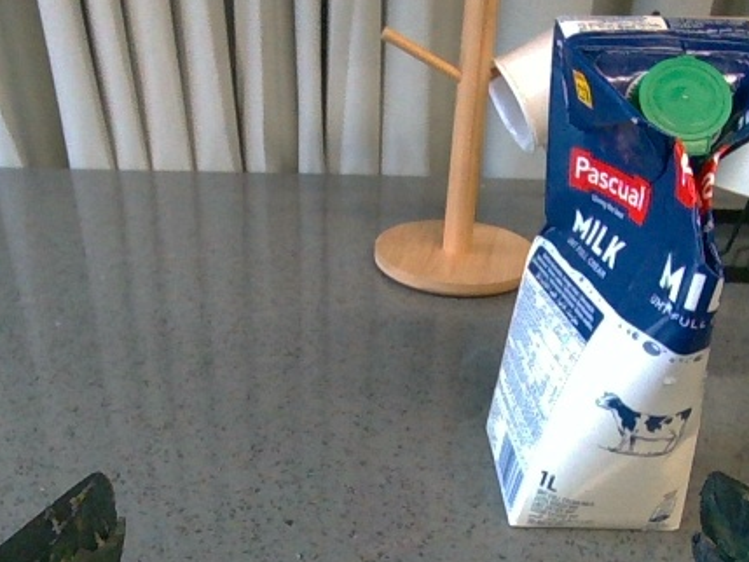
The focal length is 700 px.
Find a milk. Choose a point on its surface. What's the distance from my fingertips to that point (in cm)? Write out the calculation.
Where the fingertips would meet: pixel (394, 483), depth ≈ 10.2 cm
Milk: pixel (622, 294), depth ≈ 24.3 cm
Forward = object depth − fingertip depth = 24.3 − 10.2 = 14.1 cm
Right of the fingertips ≈ 9.2 cm
Down from the fingertips ≈ -3.6 cm
Distance = √(forward² + right² + down²) = √(14.1² + 9.2² + (-3.6)²) = 17.2 cm
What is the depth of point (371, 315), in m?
0.470
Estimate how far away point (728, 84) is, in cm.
22.5
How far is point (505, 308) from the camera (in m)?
0.482
